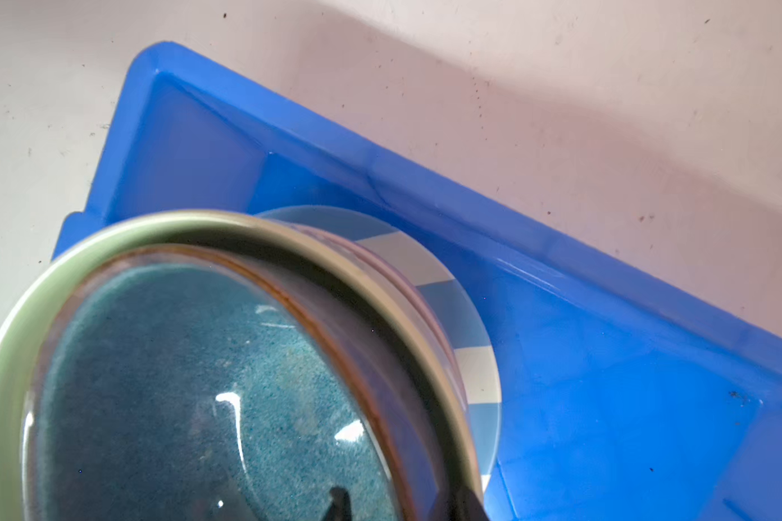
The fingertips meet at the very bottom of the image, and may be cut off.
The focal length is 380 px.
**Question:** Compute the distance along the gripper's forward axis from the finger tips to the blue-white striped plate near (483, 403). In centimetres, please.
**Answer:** About 9.1 cm.

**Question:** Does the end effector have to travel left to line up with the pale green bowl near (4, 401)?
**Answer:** Yes.

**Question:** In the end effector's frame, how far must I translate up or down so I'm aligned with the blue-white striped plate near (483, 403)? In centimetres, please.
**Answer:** 4.9 cm down.

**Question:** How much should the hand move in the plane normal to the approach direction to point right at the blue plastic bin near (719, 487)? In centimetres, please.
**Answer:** 18.6 cm to the right / 10.5 cm down.

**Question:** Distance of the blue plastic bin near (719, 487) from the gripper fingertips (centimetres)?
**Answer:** About 23.0 cm.

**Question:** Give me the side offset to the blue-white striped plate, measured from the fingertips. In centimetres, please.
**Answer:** 4.4 cm to the right.

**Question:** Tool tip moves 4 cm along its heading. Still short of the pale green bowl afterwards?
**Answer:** No.

